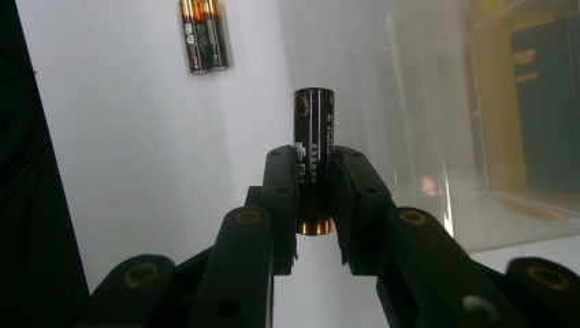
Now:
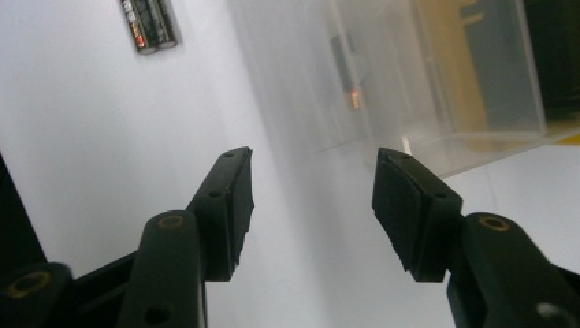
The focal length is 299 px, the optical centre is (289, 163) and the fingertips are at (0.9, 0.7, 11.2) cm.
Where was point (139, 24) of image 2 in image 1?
[196, 47]
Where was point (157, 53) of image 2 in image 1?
[208, 75]
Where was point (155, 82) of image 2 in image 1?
[202, 101]
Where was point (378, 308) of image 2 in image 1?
out of view
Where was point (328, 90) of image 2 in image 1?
[370, 128]
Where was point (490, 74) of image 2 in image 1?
[537, 137]
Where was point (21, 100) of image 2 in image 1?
[79, 104]
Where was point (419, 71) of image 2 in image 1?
[463, 122]
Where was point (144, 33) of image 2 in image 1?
[199, 55]
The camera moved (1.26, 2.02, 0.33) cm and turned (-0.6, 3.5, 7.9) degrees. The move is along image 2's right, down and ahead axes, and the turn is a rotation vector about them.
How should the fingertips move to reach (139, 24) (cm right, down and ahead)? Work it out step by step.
In image 1: (196, 47)
Lens distortion: small
Corrected for the turn = (196, 47) rotated by (0.6, -3.5, -7.9) degrees = (159, 56)
Shift in y = 56 - 24 = 32 px
Pixels from centre = 56 - 163 = -107 px
Depth = (focal length · move down - pixels from centre · move ahead) / shift = (299 · 2.02 - (-107) · 0.33) / 32 = (603.98 - (-35.31)) / 32 = 639.29 / 32 = 20.0 cm
Right of the camera = (x - centre x) · depth / focal length = (139 - 289) · 20.0 / 299 = -10.0 cm
Down from the camera = (y - centre y) · depth / focal length = (24 - 163) · 20.0 / 299 = -9.3 cm
Offset = (right, down, depth) - fingertips = (-10.0, -9.3, 20.0) - (0.9, 0.7, 11.2) = (-10.9, -10.0, 8.8) cm
Between the fingers? no
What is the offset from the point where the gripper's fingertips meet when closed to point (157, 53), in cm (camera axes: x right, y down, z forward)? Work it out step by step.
In image 1: (208, 75)
Lens distortion: small
Corrected for the turn = (208, 75) rotated by (0.6, -3.5, -7.9) degrees = (176, 83)
Shift in y = 83 - 53 = 30 px
Pixels from centre = 83 - 163 = -80 px
Depth = (focal length · move down - pixels from centre · move ahead) / shift = (299 · 2.02 - (-80) · 0.33) / 30 = (603.98 - (-26.4)) / 30 = 630.38 / 30 = 21.0 cm
Right of the camera = (x - centre x) · depth / focal length = (157 - 289) · 21.0 / 299 = -9.3 cm
Down from the camera = (y - centre y) · depth / focal length = (53 - 163) · 21.0 / 299 = -7.7 cm
Offset = (right, down, depth) - fingertips = (-9.3, -7.7, 21.0) - (0.9, 0.7, 11.2) = (-10.2, -8.4, 9.8) cm
Between the fingers? no
